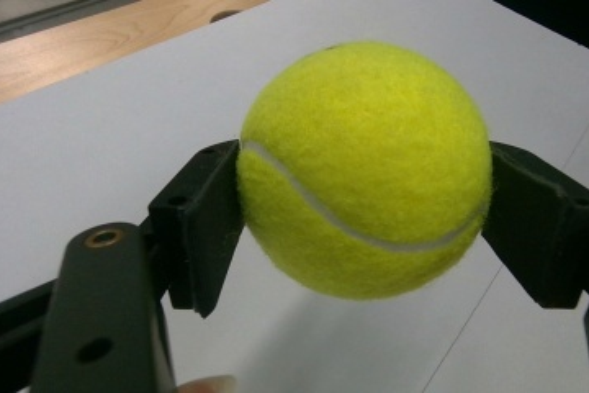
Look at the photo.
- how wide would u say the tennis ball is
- 0.066 m
